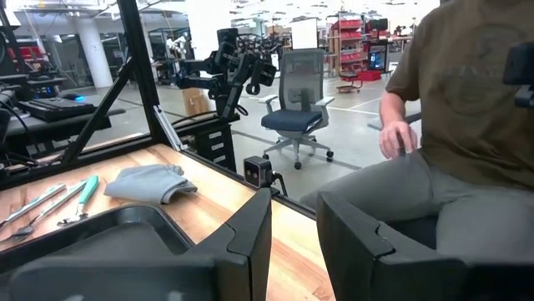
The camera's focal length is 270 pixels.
Q: Which horizontal and vertical shift centers the end effector on the black tray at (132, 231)?
A: Roughly 21.2 centimeters left and 18.6 centimeters down.
Q: How far in the gripper's pointing direction does the black tray lie beyond the fingertips?
A: Close to 23.3 centimeters.
Q: What is the projected distance from the fingertips to the grey napkin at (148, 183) along the approach direction?
A: About 32.5 centimeters, forward only.
Q: Lateral shift needed to align the end effector with the grey napkin?
A: 22.1 centimeters left, more or less.
